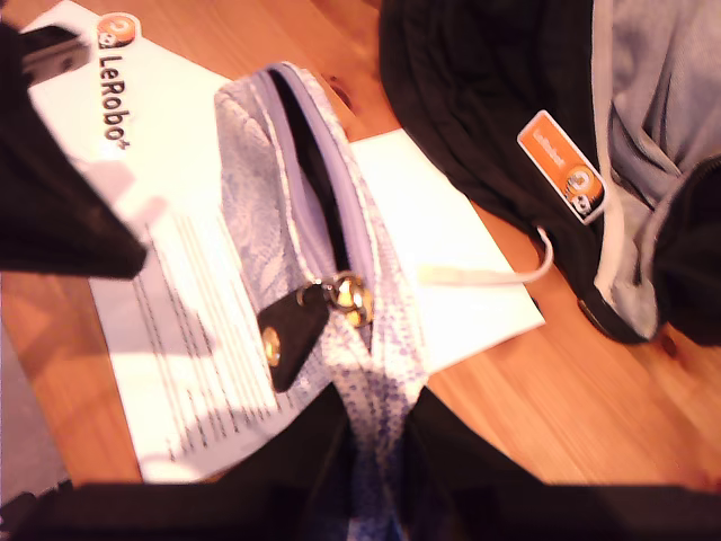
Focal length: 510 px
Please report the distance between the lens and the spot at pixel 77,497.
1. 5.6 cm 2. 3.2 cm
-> 1. 5.6 cm
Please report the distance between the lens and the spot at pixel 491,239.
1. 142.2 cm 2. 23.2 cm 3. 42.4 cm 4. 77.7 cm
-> 3. 42.4 cm
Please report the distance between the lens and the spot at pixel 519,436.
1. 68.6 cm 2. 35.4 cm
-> 2. 35.4 cm
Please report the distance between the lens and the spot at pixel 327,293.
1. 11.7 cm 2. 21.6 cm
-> 1. 11.7 cm
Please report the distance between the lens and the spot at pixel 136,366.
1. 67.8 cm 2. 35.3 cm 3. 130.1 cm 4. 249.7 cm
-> 2. 35.3 cm
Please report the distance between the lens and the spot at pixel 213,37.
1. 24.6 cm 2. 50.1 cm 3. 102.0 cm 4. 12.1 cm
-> 2. 50.1 cm
